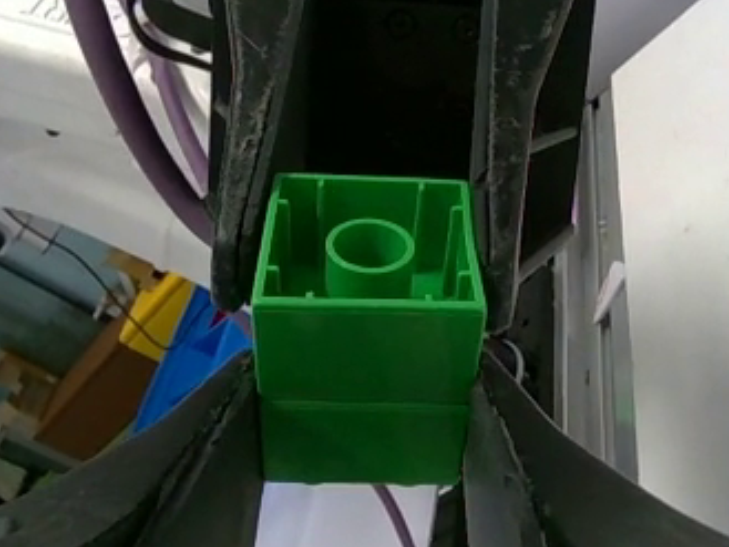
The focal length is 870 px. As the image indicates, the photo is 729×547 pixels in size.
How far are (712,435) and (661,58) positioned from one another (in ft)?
1.058

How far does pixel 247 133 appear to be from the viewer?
0.462ft

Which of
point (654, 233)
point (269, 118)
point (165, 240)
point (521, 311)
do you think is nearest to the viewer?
point (269, 118)

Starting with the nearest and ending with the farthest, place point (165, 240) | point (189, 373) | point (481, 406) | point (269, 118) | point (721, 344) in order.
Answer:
point (481, 406) < point (269, 118) < point (721, 344) < point (165, 240) < point (189, 373)

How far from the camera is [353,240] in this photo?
0.432 feet

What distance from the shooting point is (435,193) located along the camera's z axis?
13.7cm

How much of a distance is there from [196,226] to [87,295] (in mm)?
4601

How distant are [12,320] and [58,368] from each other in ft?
1.131

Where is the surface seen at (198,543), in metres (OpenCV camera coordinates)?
(-0.018, 0.030, 0.097)

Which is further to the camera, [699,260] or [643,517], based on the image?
[699,260]

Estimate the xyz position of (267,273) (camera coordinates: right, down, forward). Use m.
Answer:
(-0.013, 0.000, 0.121)

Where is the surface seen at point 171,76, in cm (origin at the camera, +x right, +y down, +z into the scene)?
(-7.4, -7.6, 33.7)

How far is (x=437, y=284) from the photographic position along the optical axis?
13.6cm

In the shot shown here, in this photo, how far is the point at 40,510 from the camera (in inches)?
3.23

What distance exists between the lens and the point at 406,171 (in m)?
0.206

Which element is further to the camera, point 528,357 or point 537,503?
point 528,357

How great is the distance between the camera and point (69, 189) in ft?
1.434

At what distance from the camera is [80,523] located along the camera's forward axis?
7.7 centimetres

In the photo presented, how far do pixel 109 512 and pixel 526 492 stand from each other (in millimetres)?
40

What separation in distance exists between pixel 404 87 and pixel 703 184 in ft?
1.133

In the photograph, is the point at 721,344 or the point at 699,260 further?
the point at 699,260

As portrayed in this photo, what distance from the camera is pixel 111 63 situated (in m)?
0.175

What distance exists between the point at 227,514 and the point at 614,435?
372 mm
